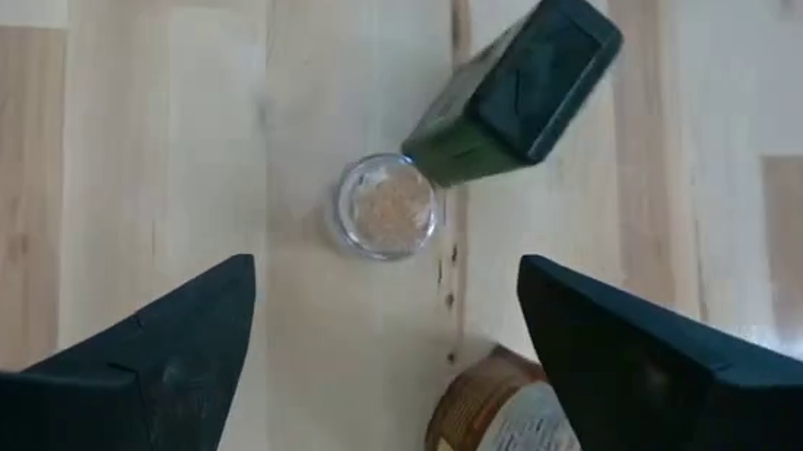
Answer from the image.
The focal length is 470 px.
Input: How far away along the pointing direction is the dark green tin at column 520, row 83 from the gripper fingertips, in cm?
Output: About 5.5 cm along the axis.
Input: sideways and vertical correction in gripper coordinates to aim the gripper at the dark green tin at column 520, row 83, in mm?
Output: Shift 45 mm to the right and 36 mm up.
